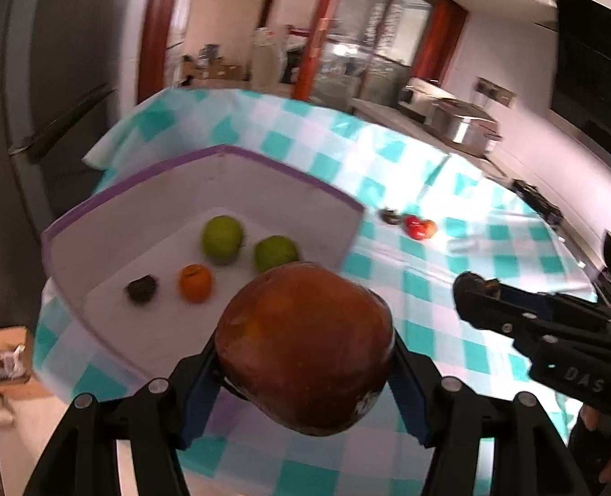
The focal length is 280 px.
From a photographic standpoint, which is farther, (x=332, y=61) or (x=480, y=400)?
(x=332, y=61)

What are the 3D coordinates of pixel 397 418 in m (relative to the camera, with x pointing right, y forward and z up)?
(0.103, 0.256, -0.188)

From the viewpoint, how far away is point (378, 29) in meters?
1.122

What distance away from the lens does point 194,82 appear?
3578 mm

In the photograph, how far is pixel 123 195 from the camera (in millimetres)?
271

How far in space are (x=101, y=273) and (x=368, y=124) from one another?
21.84 inches

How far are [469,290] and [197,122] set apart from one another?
15.65 inches

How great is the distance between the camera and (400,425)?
0.250m

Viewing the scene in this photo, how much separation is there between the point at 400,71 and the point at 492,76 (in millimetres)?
565

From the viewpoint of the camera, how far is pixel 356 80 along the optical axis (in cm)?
132.0

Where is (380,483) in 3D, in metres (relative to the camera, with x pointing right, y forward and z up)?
(0.074, 0.195, -0.231)

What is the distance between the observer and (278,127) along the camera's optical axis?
544 mm

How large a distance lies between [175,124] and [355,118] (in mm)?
370

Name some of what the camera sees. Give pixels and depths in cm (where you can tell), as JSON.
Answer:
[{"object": "purple box", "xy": [343, 198], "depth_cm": 35.8}, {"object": "cardboard box", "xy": [3, 357]}, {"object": "large brown-red fruit", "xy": [302, 348], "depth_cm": 7.8}]

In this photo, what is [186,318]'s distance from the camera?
0.284 m

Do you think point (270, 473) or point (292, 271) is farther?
point (270, 473)

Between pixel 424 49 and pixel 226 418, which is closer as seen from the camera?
pixel 226 418

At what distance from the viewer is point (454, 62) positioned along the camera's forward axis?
46.42 inches
